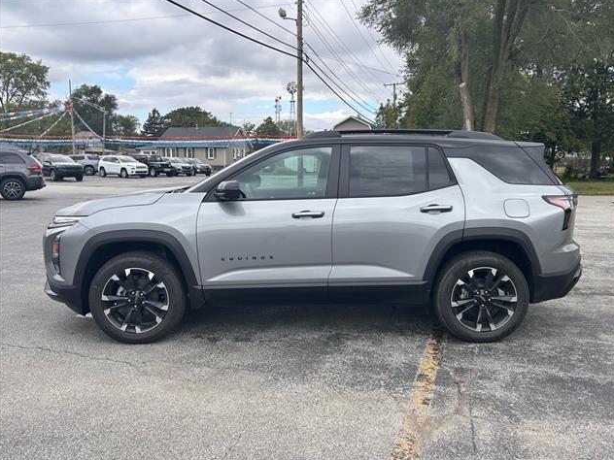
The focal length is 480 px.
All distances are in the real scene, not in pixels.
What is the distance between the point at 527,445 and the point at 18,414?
3.15 meters

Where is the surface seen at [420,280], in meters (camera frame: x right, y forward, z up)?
(0.95, 4.05, -0.43)

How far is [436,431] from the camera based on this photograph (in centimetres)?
288

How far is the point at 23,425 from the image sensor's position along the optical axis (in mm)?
3018

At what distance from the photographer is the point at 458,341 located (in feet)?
13.9

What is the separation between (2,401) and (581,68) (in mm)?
30163

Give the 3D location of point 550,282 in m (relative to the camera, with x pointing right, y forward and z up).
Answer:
(2.07, 4.10, -0.45)

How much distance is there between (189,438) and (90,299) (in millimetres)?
1826

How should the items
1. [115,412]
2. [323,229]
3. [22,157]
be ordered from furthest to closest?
[22,157], [323,229], [115,412]

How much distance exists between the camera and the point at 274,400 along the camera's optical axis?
10.8ft

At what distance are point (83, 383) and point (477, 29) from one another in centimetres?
1800

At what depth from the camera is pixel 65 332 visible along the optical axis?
457cm

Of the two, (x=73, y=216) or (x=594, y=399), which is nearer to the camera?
(x=594, y=399)

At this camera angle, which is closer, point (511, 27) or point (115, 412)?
point (115, 412)

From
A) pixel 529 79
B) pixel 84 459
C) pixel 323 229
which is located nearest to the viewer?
pixel 84 459

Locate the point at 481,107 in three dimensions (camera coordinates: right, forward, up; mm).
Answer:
(7264, 20067, 5120)

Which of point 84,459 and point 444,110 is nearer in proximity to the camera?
point 84,459

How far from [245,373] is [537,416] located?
2030 millimetres

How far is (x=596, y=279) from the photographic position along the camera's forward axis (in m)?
6.18

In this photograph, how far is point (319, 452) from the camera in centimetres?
270

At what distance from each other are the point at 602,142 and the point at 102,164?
34749 millimetres

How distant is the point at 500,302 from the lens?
4.10 metres

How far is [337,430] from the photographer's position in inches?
115
